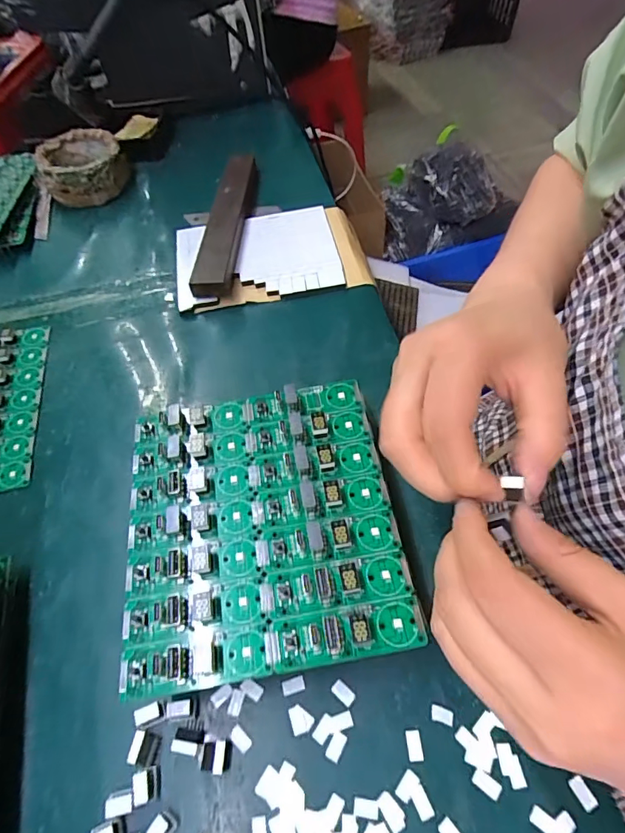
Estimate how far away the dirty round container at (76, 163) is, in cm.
48.6
